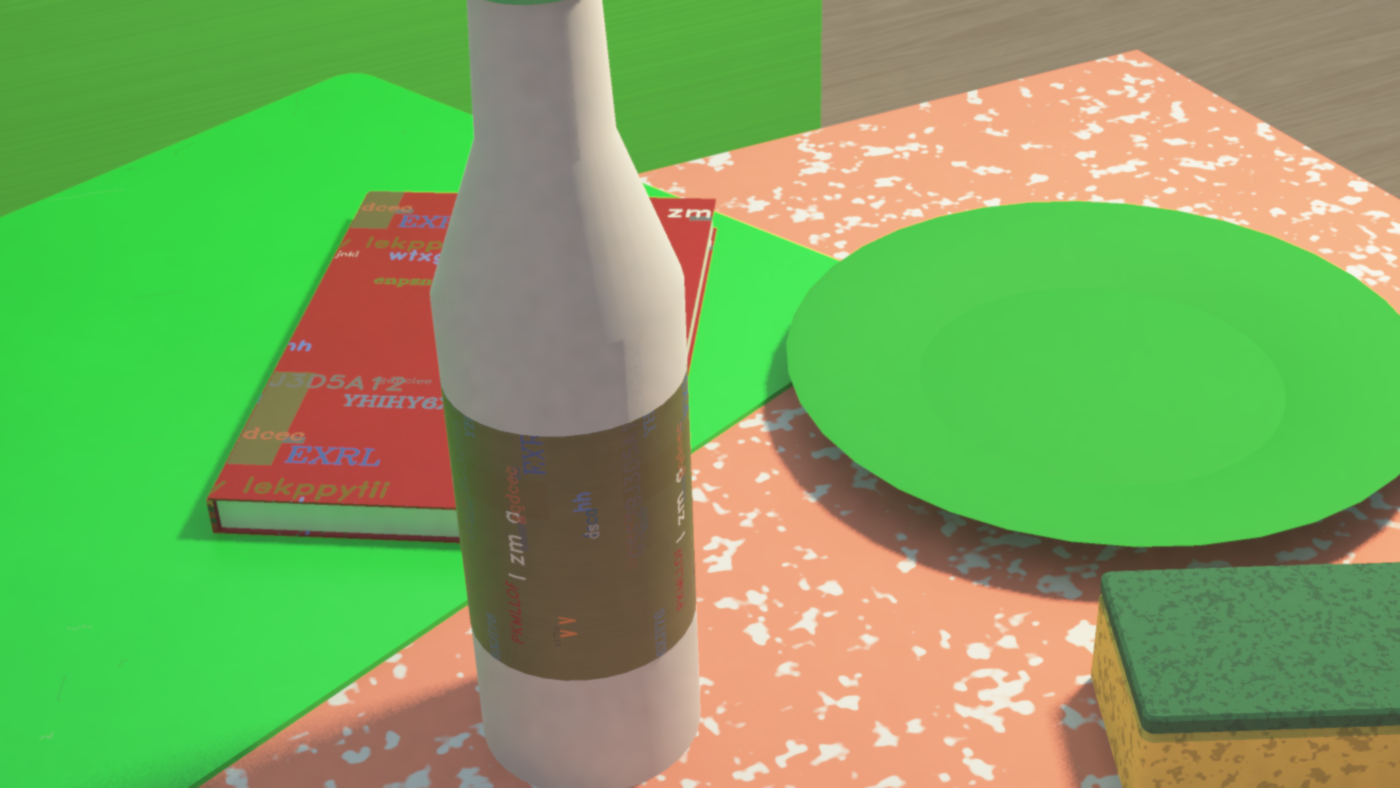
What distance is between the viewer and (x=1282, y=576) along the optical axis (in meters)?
0.511

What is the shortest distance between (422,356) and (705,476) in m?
0.110

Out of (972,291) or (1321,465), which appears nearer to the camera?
(1321,465)

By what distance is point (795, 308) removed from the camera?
70.2cm

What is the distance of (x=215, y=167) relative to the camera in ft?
2.660

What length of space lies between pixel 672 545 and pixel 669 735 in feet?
0.200

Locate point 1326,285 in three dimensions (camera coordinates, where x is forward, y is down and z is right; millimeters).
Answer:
(677, -38, 222)

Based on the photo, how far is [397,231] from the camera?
73.0cm

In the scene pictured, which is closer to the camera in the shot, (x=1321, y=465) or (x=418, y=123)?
(x=1321, y=465)

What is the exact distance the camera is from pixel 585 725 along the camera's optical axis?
0.490 meters

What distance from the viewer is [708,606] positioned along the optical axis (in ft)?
1.857

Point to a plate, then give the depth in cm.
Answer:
(1104, 373), 65.2 cm

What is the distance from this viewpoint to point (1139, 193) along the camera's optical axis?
0.773 metres

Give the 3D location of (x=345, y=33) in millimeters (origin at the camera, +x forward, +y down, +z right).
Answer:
(1055, -199, -195)

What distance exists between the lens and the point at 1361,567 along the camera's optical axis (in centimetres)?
51.4

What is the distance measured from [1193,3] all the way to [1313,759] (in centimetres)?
231.3

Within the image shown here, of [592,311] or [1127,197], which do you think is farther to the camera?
[1127,197]

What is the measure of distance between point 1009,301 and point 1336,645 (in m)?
0.233
